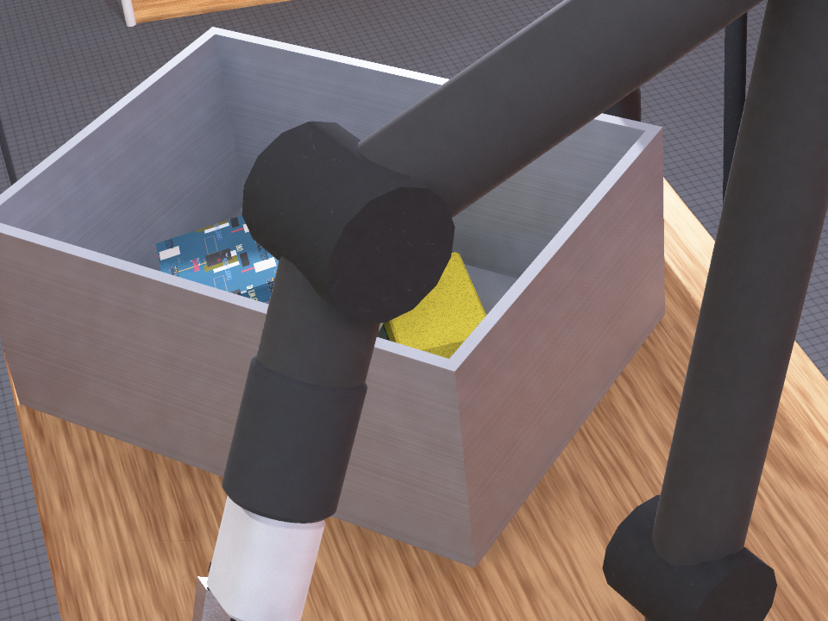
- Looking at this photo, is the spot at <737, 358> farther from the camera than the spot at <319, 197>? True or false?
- true
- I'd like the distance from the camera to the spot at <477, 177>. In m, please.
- roughly 0.802 meters
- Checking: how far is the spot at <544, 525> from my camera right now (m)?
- roughly 1.239 meters
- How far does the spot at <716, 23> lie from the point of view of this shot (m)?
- roughly 0.818 meters
